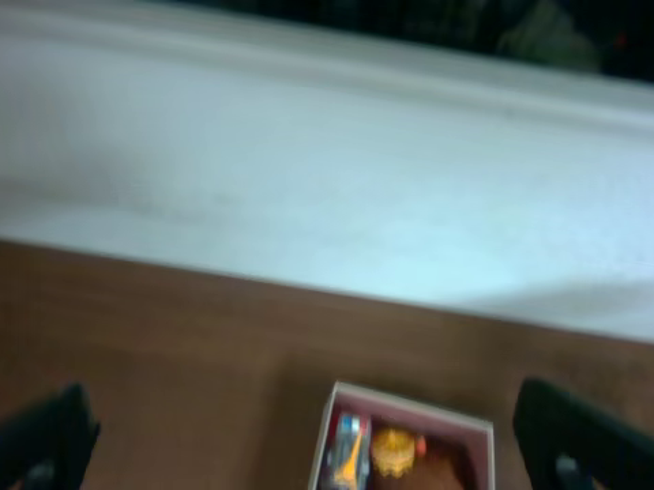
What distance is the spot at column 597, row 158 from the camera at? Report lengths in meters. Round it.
0.50
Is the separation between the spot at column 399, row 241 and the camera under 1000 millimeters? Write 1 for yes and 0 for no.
1
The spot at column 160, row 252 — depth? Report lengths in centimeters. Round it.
69
